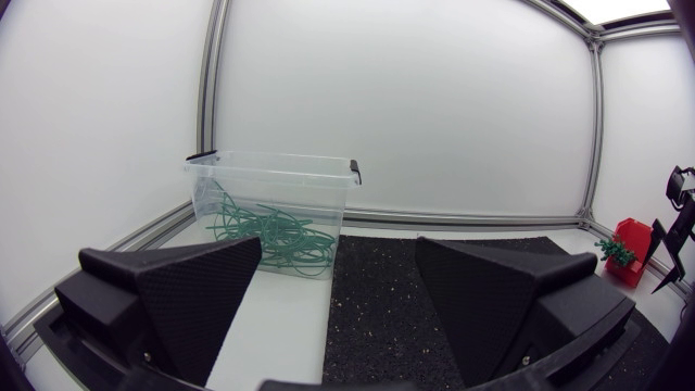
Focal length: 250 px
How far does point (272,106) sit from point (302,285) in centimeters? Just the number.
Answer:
43.9
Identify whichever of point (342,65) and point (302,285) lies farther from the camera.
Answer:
point (342,65)
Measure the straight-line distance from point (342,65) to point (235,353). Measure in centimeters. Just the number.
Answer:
60.9
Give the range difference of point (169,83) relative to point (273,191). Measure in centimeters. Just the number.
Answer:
9.5
